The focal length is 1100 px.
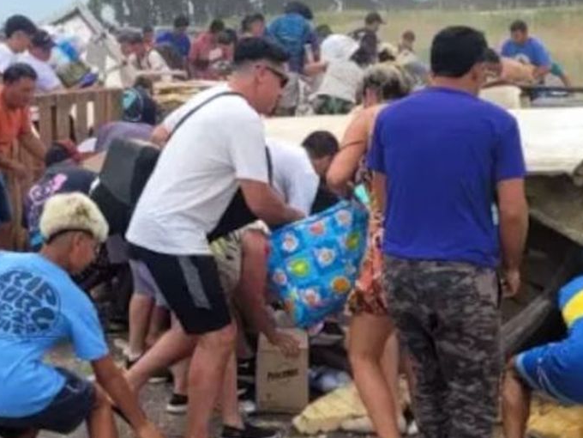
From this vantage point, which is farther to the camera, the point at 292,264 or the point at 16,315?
the point at 292,264

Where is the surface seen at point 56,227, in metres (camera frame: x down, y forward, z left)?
(0.03, 3.71, 0.81)

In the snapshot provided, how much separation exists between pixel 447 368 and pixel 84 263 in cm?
130

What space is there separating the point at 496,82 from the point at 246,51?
16.2 feet

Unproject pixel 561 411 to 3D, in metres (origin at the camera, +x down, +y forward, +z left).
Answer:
(0.84, 4.95, -1.18)

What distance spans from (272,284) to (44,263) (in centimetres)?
147

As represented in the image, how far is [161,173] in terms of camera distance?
4.39 metres

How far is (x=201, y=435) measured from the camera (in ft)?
14.9

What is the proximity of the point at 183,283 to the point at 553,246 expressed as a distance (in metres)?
2.10

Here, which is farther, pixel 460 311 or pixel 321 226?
pixel 321 226

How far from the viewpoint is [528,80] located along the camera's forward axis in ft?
35.9

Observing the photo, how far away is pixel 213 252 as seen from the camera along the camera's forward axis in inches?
185

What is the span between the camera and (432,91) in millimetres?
3762

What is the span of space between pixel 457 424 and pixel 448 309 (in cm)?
41

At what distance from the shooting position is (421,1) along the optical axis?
56575 mm

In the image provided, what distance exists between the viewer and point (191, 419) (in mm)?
4531

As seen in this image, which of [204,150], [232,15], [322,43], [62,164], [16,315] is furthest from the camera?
[232,15]

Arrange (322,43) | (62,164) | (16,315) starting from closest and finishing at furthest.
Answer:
(16,315), (62,164), (322,43)

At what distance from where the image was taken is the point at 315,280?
469cm

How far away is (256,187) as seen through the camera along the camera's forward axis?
4.22 metres

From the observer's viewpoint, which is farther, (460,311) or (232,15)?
(232,15)

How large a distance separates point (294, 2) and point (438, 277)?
9929 millimetres

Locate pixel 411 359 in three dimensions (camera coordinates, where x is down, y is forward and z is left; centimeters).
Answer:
(51, 403, -43)
